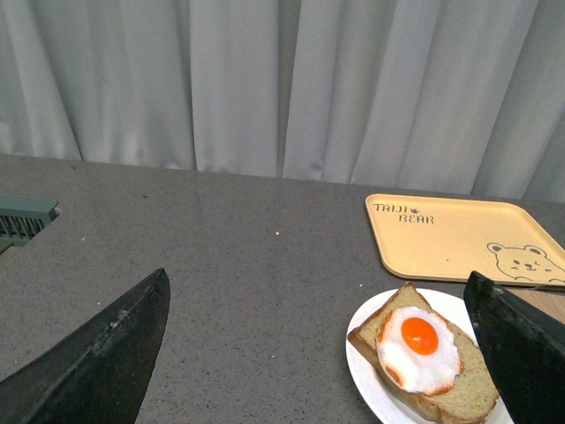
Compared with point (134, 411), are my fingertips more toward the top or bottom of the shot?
top

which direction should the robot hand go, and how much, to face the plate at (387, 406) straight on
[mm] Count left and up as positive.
[-88, -249]

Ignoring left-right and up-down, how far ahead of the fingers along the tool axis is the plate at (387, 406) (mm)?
115

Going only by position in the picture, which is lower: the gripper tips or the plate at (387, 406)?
the plate at (387, 406)

